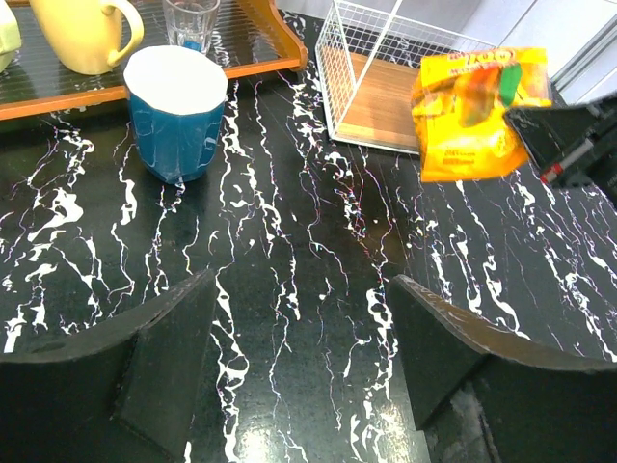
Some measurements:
Determine the length of the blue mug. In centimetres, please. A rough figure will do. Return JSON.
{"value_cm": 12}
Planning a pinch grasp: is the blue mug narrower than the 20 centimetres finger gap? Return JSON.
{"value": true}
Compare the orange-yellow bag with the blue mug: which one is closer to the camera? Return JSON.
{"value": "blue mug"}
